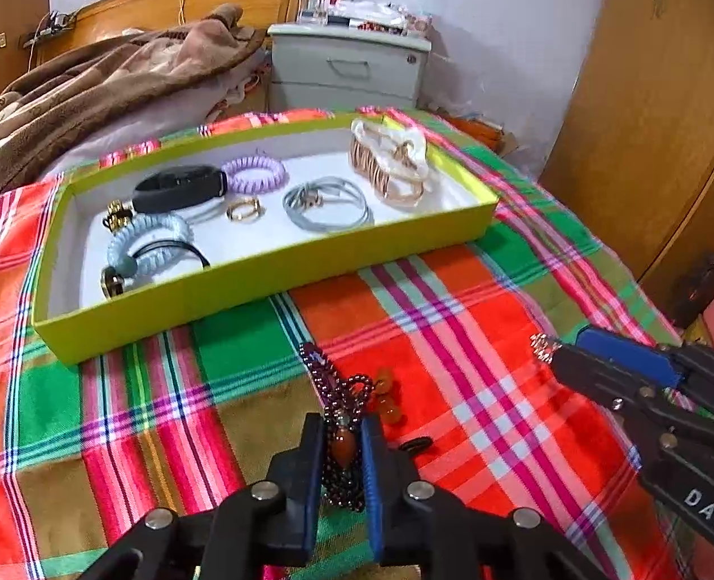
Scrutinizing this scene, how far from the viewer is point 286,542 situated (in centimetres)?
5.8

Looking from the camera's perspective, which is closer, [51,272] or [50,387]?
[50,387]

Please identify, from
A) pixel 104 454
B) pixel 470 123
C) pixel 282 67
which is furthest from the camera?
pixel 470 123

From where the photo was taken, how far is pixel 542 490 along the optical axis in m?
0.121

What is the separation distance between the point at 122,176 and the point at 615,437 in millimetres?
370

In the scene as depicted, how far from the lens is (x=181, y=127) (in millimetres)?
531

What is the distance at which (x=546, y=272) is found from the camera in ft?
0.743

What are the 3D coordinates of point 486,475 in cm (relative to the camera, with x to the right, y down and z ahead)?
(5.7, 7.7, 12.6)

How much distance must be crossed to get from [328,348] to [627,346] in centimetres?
14.6

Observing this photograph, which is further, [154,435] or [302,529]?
[154,435]

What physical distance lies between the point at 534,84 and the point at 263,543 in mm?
1478

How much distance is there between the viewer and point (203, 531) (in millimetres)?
60

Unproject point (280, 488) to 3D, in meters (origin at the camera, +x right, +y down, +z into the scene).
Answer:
(-0.018, 0.047, 0.072)

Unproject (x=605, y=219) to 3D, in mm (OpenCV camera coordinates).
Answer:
(743, -235, 832)

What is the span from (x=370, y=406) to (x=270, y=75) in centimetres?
92.1

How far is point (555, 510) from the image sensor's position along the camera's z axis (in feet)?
0.375

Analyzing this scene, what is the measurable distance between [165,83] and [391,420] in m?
0.654

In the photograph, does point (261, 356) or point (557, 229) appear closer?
point (261, 356)

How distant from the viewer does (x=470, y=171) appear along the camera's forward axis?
0.312m

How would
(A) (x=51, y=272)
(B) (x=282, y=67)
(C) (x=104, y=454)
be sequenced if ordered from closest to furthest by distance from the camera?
(C) (x=104, y=454) < (A) (x=51, y=272) < (B) (x=282, y=67)

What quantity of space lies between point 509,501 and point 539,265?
0.558 feet

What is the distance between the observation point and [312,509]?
6.9cm

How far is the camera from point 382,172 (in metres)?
0.228
